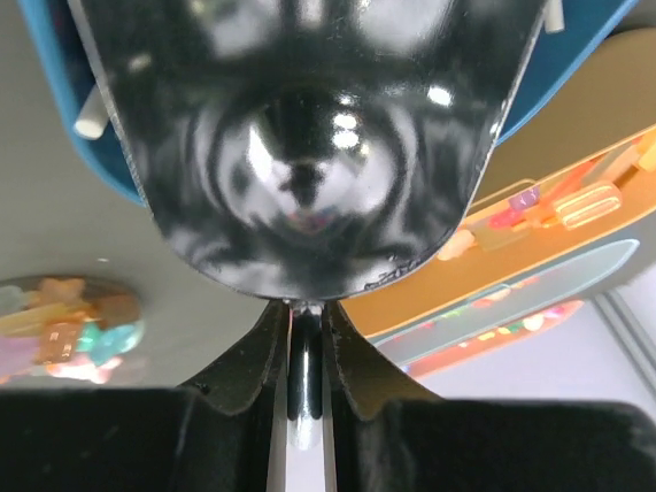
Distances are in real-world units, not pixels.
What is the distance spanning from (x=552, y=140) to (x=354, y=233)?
95 millimetres

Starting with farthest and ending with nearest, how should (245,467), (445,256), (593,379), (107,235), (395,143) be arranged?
(593,379) → (445,256) → (107,235) → (395,143) → (245,467)

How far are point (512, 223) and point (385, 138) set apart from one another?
173 millimetres

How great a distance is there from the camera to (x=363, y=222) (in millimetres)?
89

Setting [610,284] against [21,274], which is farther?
[610,284]

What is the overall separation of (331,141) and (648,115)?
120 millimetres

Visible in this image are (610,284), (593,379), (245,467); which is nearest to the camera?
(245,467)

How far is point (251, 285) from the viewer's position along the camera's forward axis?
9.7cm

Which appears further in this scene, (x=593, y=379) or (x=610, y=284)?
(x=593, y=379)

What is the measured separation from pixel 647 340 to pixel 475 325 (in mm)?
479

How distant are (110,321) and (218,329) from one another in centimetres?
10.1

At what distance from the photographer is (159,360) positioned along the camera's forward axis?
0.984 ft

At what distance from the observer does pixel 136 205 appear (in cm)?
15.8

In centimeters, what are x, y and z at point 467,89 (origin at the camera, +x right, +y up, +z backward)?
(2.3, 2.6, -7.5)

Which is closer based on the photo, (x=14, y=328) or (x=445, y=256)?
(x=14, y=328)

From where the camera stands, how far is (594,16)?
97 millimetres

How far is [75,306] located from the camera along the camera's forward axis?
17.9cm

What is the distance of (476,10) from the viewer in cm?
6.8

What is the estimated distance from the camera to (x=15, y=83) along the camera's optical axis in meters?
0.10

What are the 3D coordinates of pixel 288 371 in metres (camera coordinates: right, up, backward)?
(-0.010, -0.032, -0.115)

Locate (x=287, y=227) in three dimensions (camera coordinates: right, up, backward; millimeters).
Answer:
(-8, 4, -90)

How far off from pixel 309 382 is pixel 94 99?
8.0 cm

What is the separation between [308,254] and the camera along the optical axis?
0.308ft
